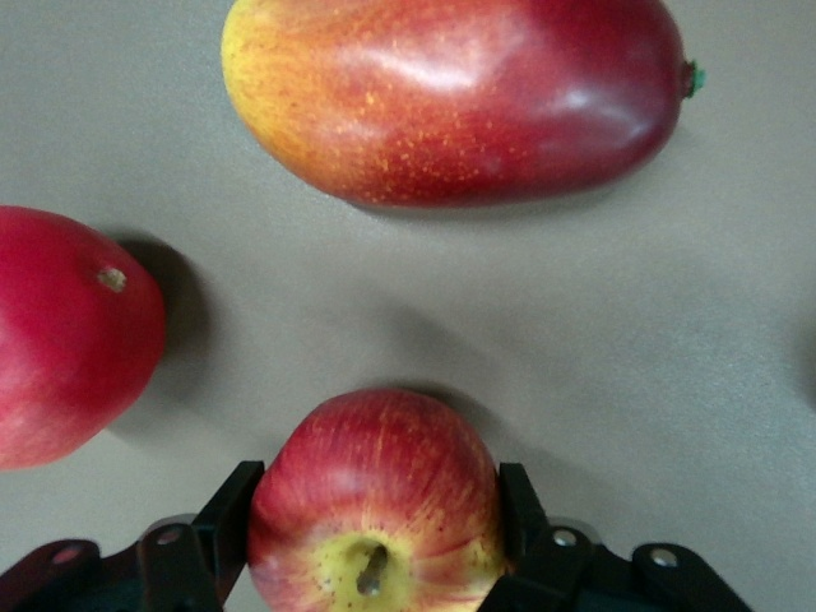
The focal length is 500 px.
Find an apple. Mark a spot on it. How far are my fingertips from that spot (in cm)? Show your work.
Where the fingertips would meet: at (381, 498), depth ≈ 16.4 cm
Apple: at (375, 513), depth ≈ 11.9 cm
Ahead = object depth − fingertip depth = 11.9 − 16.4 = -4.5 cm
Right of the fingertips ≈ 0.2 cm
Down from the fingertips ≈ -1.4 cm
Total distance = √(ahead² + right² + down²) = √((-4.5)² + 0.2² + (-1.4)²) = 4.7 cm
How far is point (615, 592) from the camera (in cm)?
10.1
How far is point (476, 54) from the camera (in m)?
0.105
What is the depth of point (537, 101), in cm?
10.8
